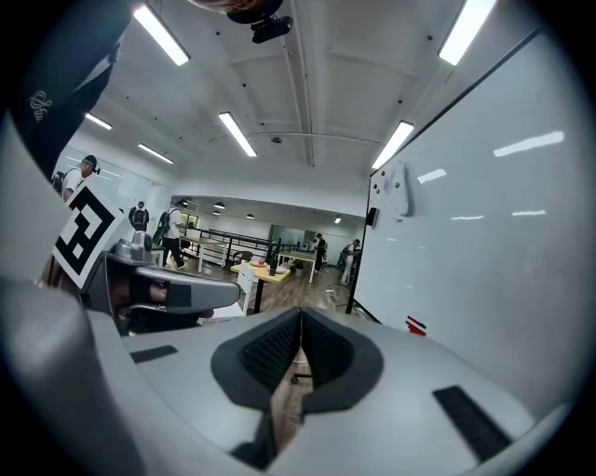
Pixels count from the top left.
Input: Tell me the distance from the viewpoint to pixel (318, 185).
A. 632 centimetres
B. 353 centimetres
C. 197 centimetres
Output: B
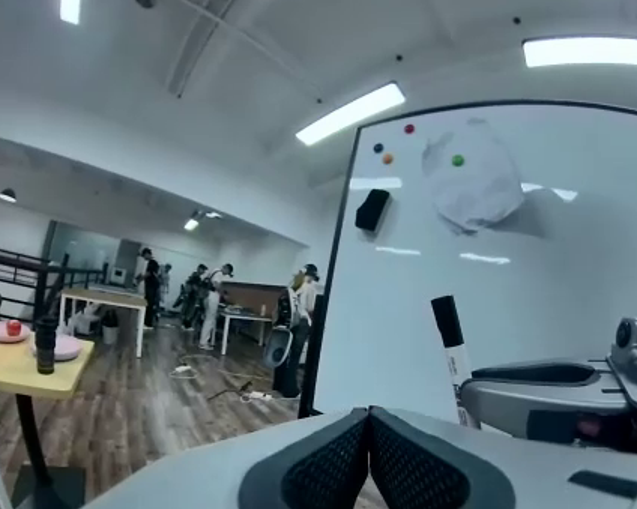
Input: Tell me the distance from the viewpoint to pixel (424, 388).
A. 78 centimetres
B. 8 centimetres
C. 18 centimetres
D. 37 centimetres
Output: D
